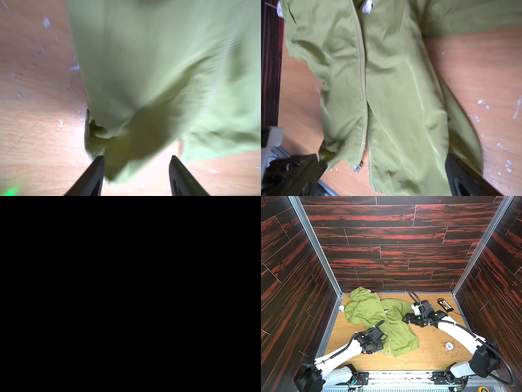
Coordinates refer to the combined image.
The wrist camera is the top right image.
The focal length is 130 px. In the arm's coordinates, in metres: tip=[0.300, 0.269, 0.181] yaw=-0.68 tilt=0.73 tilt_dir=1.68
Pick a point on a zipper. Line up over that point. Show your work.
Zipper: at (362, 71)
Where the gripper would land: (425, 121)
Error right in the picture ≈ -0.122 m
Error up in the picture ≈ 0.083 m
Picture right, in the arm's axes = (cos(yaw), sin(yaw)) = (cos(-0.68), sin(-0.68)) = (0.778, -0.629)
Picture up, in the arm's axes = (-sin(yaw), cos(yaw)) = (0.629, 0.778)
Move = error right × picture right + error up × picture up = -0.122 × (0.778, -0.629) + 0.083 × (0.629, 0.778) = (-0.043, 0.141) m
New position = tip + move = (0.300, 0.269) + (-0.043, 0.141) = (0.257, 0.410) m
Length of the move = √((-0.043)² + 0.141²) = 0.147 m
Lined up to begin with (within 0.02 m)? 0.147 ≥ 0.02, so no
